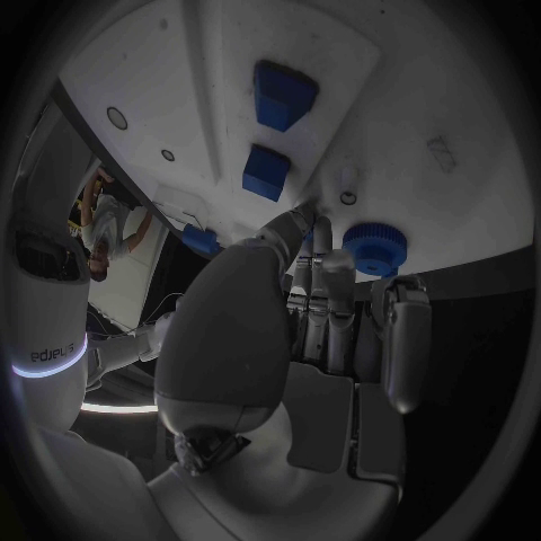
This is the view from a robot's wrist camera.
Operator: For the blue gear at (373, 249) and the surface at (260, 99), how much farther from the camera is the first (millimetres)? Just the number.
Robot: 78
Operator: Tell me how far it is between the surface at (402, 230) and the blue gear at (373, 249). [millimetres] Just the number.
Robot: 29
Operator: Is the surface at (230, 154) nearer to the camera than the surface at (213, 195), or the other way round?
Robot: surface at (230, 154)
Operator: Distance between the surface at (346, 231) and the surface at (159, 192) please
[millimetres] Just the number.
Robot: 217
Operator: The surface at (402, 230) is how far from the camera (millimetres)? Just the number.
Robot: 95
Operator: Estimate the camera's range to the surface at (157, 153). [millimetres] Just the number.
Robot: 89
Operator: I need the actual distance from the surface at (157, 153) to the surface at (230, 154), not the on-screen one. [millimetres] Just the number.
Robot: 71
